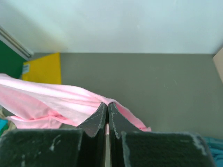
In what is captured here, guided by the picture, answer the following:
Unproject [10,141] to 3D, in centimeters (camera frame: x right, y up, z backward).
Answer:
(-2.4, -1.3, -3.2)

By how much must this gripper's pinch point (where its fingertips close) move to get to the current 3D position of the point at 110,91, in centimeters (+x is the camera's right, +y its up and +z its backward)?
(0.0, -1.2, -51.0)

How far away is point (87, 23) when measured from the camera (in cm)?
62.8

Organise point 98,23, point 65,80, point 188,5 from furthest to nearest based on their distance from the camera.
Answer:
point 65,80
point 98,23
point 188,5

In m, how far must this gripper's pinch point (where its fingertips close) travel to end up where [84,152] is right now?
0.116

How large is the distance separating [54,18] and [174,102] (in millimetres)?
664

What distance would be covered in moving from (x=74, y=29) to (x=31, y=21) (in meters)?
0.227

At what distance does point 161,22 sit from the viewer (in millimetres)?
543

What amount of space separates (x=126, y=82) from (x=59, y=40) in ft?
1.485

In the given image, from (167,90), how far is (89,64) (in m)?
0.440

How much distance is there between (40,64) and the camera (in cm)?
85.9

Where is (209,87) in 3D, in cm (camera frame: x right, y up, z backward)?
(40.8, -1.0, -56.3)

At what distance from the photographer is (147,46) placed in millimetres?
670

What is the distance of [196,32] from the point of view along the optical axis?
546 millimetres

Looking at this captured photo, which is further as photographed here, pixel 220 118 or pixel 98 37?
pixel 98 37

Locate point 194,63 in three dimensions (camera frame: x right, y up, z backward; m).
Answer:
(0.389, 0.097, -0.632)

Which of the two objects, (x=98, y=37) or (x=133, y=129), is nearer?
(x=133, y=129)

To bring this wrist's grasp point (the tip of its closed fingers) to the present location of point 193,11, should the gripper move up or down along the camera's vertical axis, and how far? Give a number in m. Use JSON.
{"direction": "up", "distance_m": 0.281}

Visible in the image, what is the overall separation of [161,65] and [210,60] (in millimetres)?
220

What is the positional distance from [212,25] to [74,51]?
27.27 inches

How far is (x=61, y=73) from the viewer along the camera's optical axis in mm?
789

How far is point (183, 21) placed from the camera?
0.519m

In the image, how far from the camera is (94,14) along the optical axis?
1.895ft

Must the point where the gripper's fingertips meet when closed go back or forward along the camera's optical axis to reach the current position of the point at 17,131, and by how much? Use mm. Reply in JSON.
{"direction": "back", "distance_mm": 115}

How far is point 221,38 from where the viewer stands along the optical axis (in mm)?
547

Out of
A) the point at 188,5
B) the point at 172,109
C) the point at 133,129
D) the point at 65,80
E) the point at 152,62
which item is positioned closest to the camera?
the point at 133,129

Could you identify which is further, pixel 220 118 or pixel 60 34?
pixel 60 34
